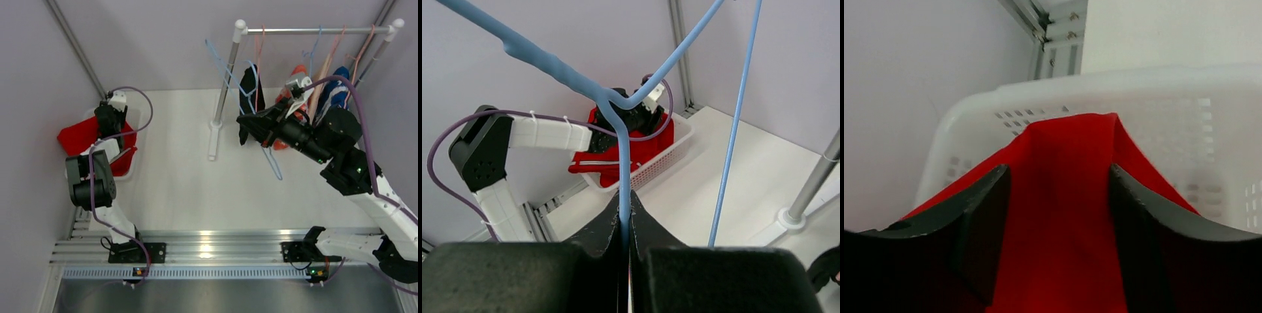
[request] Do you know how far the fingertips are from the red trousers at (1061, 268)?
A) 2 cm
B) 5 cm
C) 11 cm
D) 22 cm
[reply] B
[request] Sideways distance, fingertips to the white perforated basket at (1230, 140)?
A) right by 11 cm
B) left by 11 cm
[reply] A
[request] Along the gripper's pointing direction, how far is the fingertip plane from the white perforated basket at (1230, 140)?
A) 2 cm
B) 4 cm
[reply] B
